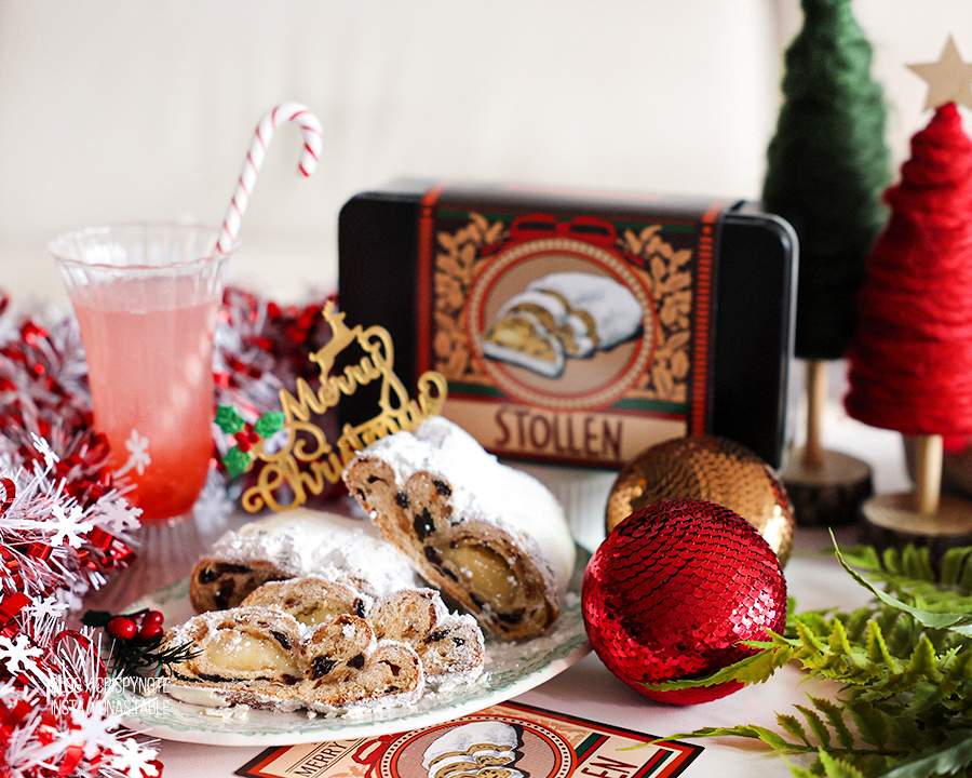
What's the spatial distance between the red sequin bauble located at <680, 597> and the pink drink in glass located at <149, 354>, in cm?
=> 28.5 centimetres
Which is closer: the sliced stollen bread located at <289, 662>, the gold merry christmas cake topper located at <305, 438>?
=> the sliced stollen bread
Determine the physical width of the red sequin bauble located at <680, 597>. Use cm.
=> 8.1 centimetres
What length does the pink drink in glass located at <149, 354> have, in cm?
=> 14.1 centimetres
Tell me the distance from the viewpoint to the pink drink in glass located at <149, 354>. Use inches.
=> 29.7 inches
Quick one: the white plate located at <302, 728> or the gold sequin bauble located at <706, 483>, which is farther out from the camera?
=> the gold sequin bauble
